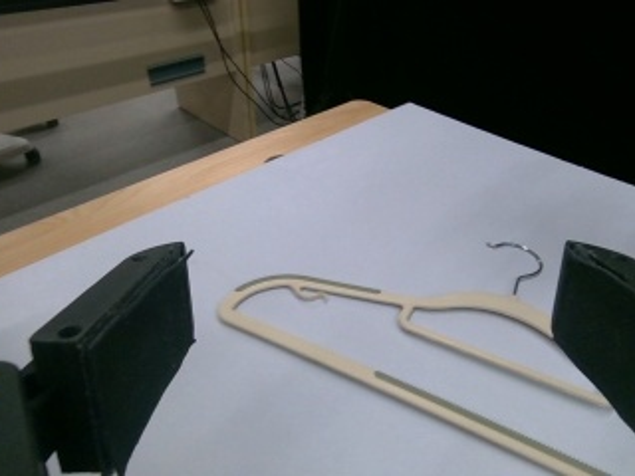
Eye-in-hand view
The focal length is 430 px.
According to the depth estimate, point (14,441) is 4.9 centimeters from the camera.
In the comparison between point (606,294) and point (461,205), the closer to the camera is point (606,294).
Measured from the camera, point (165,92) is 227.8 centimeters away.
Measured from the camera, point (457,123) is 61.8 centimeters away.
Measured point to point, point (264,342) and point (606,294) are 27.0 centimeters apart.
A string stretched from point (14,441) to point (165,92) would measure 248.5 centimeters.
